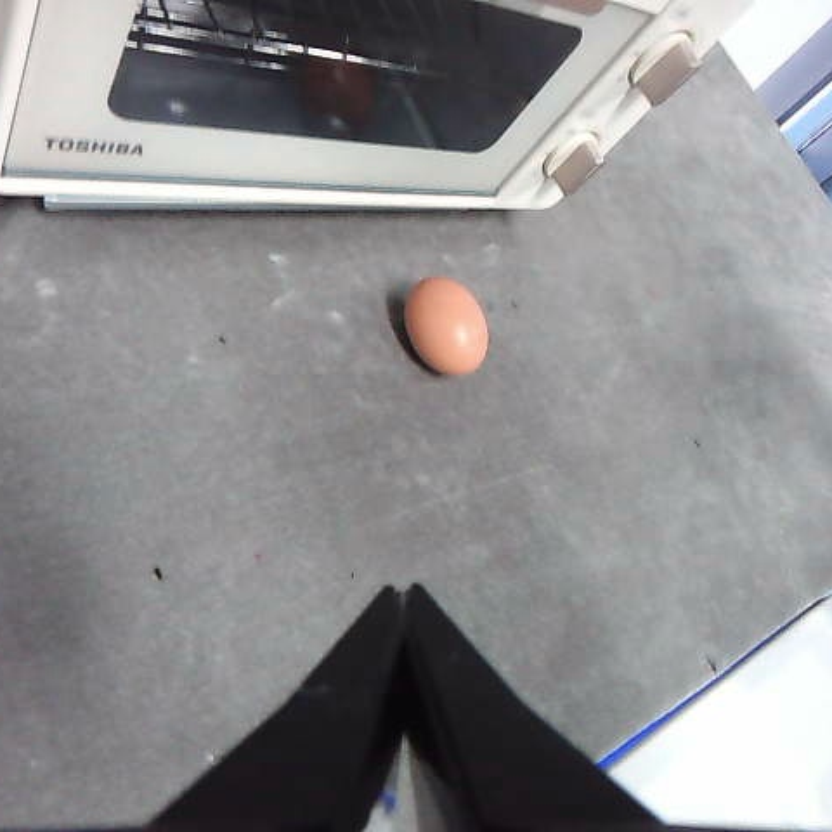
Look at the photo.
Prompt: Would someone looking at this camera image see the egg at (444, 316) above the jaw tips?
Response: yes

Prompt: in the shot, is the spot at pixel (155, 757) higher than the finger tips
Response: no

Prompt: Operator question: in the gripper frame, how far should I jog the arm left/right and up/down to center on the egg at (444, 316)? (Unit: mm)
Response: right by 21 mm, then down by 30 mm

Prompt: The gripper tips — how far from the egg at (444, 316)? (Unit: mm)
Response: 327 mm

